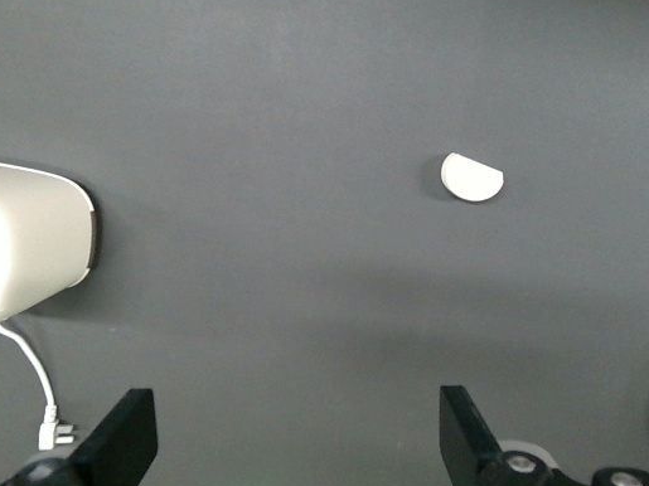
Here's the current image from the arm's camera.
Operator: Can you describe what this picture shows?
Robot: A grey surface holds a small white half-round object and part of a larger white item with a plugged cord beside it, with black gripper parts at the bottom edge.
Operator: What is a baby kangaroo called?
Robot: A joey
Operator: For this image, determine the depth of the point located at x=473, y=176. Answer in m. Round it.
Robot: Measured from the camera, the point located at x=473, y=176 is 0.52 m away.
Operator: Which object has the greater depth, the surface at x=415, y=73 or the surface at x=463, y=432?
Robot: Of the surface at x=415, y=73 and the surface at x=463, y=432, the camera is farther from the surface at x=415, y=73.
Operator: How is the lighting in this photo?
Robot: The lighting is fairly dim and soft, with faint shadows on the surface.
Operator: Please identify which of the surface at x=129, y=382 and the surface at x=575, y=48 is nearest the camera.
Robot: Looking at the surface at x=129, y=382 and the surface at x=575, y=48, the camera sits closer to the surface at x=575, y=48.
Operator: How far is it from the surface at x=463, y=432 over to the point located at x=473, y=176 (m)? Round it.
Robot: The surface at x=463, y=432 and the point located at x=473, y=176 sit about 0.44 m from each other.
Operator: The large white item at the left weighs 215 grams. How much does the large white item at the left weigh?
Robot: 215 grams
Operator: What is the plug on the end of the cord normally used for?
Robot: It is used to connect an electrical device to a power outlet.
